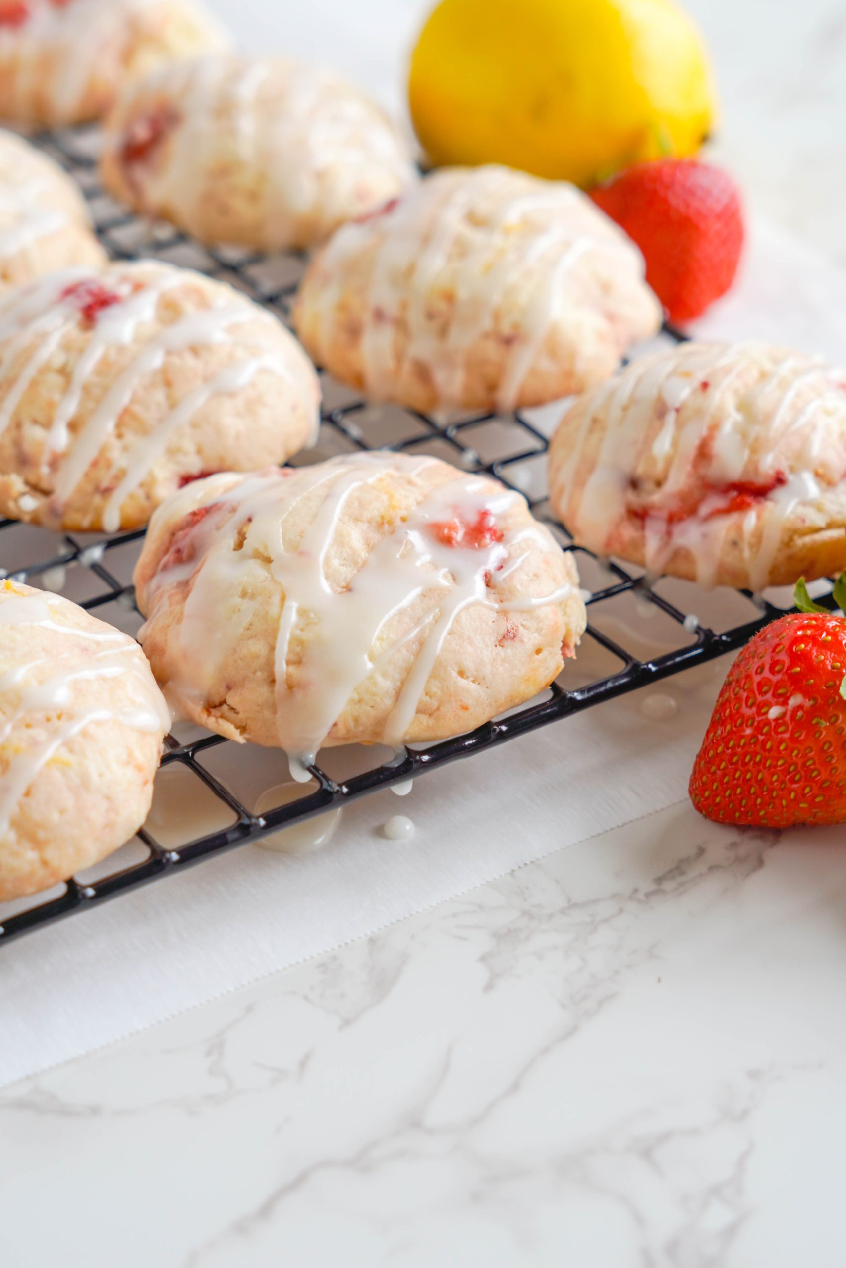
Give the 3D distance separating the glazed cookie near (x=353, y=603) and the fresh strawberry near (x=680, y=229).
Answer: 15.9 centimeters
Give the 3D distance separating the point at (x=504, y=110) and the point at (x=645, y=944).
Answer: 22.9 centimeters
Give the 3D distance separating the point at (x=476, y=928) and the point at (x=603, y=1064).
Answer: 2.8 centimeters
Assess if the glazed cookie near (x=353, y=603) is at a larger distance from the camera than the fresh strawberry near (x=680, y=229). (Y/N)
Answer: N
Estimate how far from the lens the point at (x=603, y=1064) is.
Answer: 27.6 centimeters
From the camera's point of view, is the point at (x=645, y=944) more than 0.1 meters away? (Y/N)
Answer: Y
